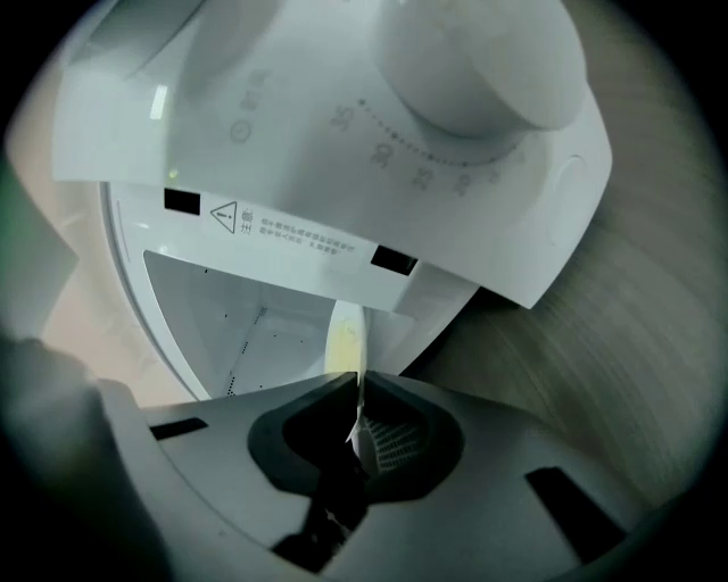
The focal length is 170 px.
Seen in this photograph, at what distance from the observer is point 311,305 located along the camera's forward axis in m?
0.434

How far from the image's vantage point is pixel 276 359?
0.330 m

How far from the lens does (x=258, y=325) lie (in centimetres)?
37.1

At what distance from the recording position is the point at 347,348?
0.474 feet

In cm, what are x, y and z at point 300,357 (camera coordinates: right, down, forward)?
(-13.9, 15.3, 36.5)

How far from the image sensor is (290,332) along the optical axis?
402mm

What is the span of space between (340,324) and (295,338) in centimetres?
29.6

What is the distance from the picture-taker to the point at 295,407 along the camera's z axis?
63mm

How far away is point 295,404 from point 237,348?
1.037 ft

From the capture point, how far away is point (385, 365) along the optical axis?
0.158m

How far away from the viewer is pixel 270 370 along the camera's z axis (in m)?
0.303

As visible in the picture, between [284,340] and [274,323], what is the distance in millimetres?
53

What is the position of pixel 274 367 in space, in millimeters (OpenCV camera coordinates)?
(-178, 159, 313)

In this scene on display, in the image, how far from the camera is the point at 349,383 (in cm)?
9.3

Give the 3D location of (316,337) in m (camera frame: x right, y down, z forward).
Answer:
(-0.114, 0.119, 0.420)
